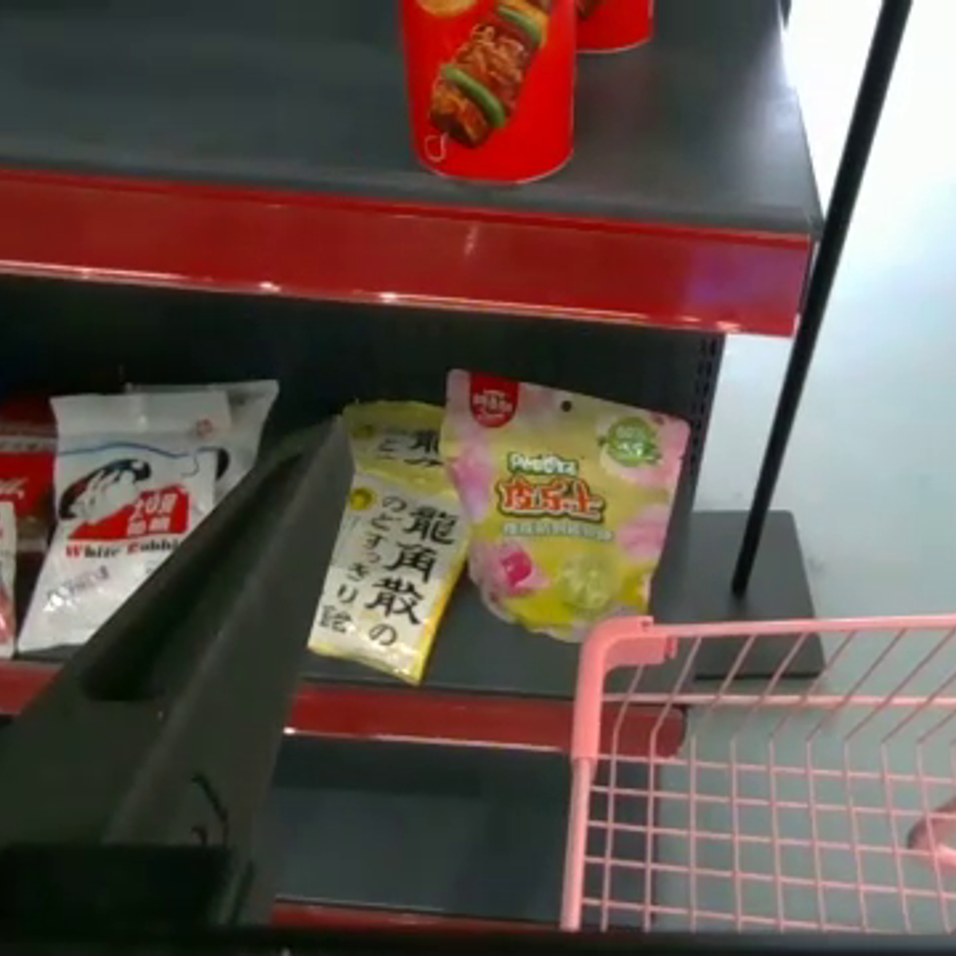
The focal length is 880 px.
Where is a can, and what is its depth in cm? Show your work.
Pixel: (489, 49)
Edge pixels: (410, 91), (572, 91)
Size in the image = 572 - 410 = 162 px
Actual size ~ 6.0 cm
Depth = focal length * actual size / size in the image = 880 * 6.0 / 162 = 32.6 cm
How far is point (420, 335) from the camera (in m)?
0.773
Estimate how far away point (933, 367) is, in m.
1.822
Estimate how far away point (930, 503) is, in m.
1.580
